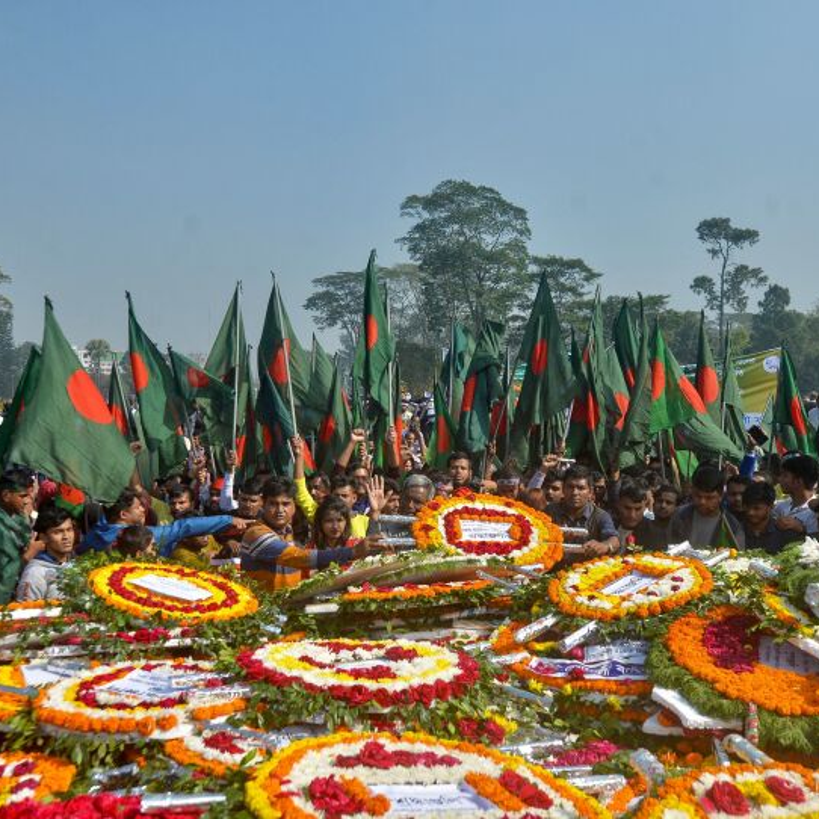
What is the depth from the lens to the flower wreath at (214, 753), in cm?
332.6
